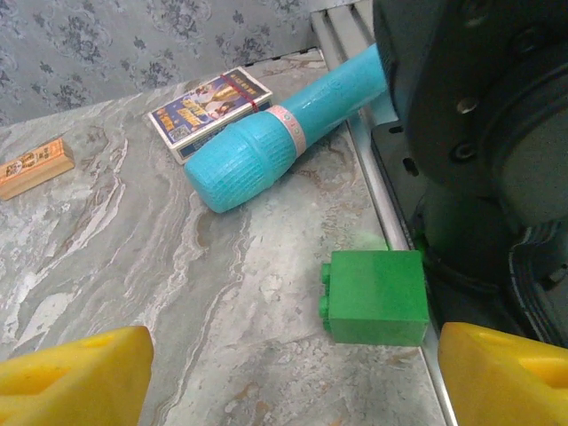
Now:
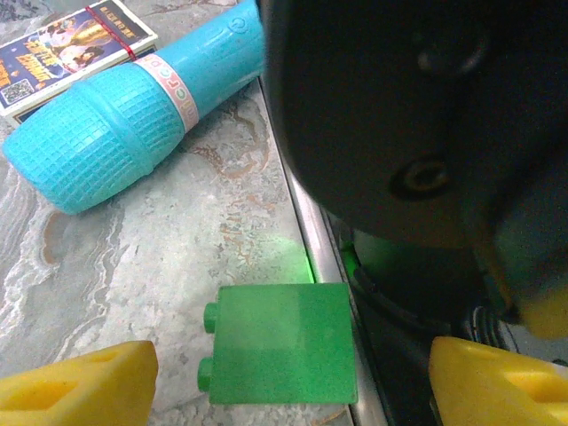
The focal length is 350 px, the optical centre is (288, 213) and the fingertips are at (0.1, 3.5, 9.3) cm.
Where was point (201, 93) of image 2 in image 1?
[309, 130]
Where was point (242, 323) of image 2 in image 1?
[348, 275]
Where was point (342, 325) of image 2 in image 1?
[417, 276]
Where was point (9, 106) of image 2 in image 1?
[174, 142]
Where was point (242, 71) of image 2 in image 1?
[337, 115]
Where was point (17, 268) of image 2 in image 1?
[180, 249]
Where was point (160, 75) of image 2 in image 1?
[284, 119]
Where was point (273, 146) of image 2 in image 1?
[359, 169]
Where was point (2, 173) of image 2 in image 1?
[166, 188]
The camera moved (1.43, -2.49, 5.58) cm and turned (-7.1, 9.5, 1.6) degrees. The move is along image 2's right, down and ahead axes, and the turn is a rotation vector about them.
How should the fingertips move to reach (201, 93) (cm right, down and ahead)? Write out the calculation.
In image 1: (309, 130)
Lens distortion: small
Corrected for the turn = (309, 130) rotated by (7.1, -9.5, -1.6) degrees = (247, 82)
Parallax in x = 247 - 201 = 46 px
Pixels from centre = 247 - 288 = -41 px
Depth = (focal length × move right - pixels from centre × move ahead) / parallax = (350 × 1.43 - (-41) × 5.58) / 46 = (500.5 - (-228.78)) / 46 = 729.28 / 46 = 15.9 cm
Right of the camera = (x - centre x) × depth / focal length = (201 - 288) × 15.9 / 350 = -4.0 cm
Down from the camera = (y - centre y) × depth / focal length = (93 - 213) × 15.9 / 350 = -5.5 cm
Offset = (right, down, depth) - fingertips = (-4.0, -5.5, 15.9) - (0.1, 3.5, 9.3) = (-4.1, -9.0, 6.6) cm
Is that point where the fingertips would close? no
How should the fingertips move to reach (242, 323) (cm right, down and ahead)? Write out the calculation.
In image 1: (348, 275)
Lens distortion: small
Corrected for the turn = (348, 275) rotated by (7.1, -9.5, -1.6) degrees = (290, 229)
Parallax in y = 229 - 323 = -94 px
Pixels from centre = 229 - 213 = 16 px
Depth = (focal length × move down - pixels from centre × move ahead) / parallax = (350 × (-2.49) - 16 × 5.58) / (-94) = (-871.5 - 89.28) / (-94) = -960.78 / (-94) = 10.2 cm
Right of the camera = (x - centre x) × depth / focal length = (242 - 288) × 10.2 / 350 = -1.3 cm
Down from the camera = (y - centre y) × depth / focal length = (323 - 213) × 10.2 / 350 = 3.2 cm
Offset = (right, down, depth) - fingertips = (-1.3, 3.2, 10.2) - (0.1, 3.5, 9.3) = (-1.4, -0.3, 0.9) cm
Is that point where the fingertips would close? maybe
